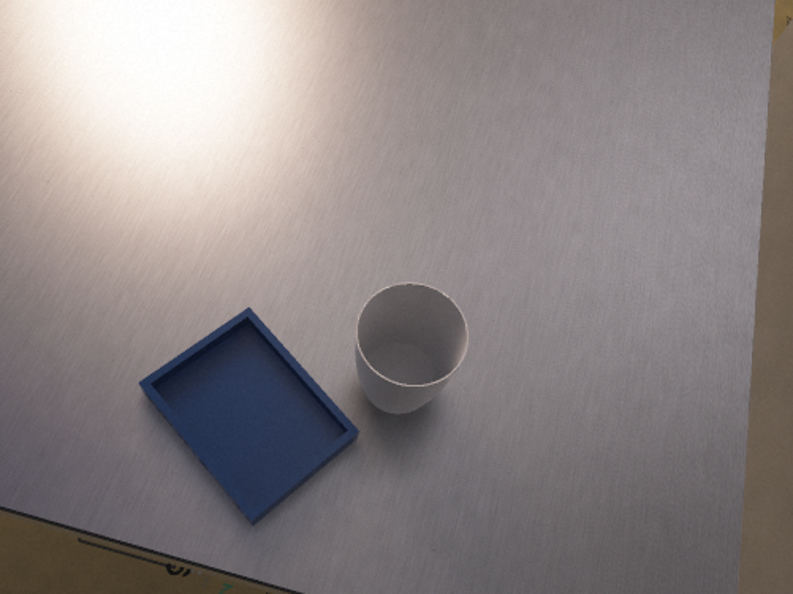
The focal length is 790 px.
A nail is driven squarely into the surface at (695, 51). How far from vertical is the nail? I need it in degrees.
~0°

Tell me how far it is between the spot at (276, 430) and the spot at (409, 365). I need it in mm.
~105 mm

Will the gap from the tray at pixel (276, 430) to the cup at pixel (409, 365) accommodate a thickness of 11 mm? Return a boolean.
True

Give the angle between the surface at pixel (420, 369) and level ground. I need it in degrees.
~0°

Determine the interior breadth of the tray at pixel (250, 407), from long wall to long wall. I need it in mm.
~79 mm

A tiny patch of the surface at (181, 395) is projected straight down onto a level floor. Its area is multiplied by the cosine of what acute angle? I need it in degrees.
~0°

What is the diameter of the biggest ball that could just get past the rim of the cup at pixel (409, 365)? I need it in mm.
~72 mm

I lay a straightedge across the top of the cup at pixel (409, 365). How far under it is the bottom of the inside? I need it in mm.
~80 mm

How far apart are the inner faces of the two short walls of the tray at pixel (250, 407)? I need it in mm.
~111 mm

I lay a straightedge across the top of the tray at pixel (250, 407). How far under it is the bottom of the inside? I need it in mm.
~12 mm

